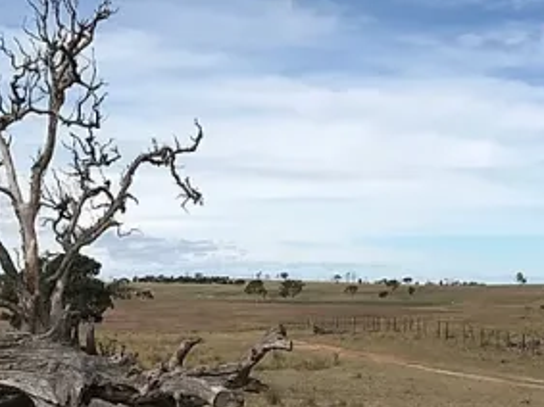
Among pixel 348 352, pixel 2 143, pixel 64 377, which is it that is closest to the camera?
pixel 64 377

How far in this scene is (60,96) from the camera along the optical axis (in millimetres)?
20493

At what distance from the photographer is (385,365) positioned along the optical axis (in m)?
39.7

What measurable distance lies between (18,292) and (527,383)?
22.2m

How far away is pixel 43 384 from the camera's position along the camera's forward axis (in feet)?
49.0

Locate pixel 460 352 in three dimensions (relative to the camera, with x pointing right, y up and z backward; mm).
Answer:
(7551, -5974, -47992)

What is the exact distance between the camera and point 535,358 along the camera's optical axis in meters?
46.8

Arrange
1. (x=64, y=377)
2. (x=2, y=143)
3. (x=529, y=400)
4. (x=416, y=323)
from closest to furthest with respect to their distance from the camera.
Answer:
(x=64, y=377) < (x=2, y=143) < (x=529, y=400) < (x=416, y=323)

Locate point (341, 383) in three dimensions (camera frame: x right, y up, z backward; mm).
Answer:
(1839, -4770, -31852)

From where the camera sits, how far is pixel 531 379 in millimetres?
38900

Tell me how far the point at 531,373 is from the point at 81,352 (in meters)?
28.2

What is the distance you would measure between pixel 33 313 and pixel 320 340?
36.6 m

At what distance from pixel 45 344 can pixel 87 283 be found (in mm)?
38568

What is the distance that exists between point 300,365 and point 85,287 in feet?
57.4

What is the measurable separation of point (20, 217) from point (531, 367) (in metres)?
28.1

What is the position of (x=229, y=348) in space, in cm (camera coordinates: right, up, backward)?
(-171, -588, -4877)

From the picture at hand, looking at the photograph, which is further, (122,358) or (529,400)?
(529,400)

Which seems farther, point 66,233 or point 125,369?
point 66,233

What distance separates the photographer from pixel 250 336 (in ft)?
193

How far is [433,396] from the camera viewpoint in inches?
1148

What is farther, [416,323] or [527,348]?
[416,323]

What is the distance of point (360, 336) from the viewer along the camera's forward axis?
5553 cm

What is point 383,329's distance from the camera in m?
68.1
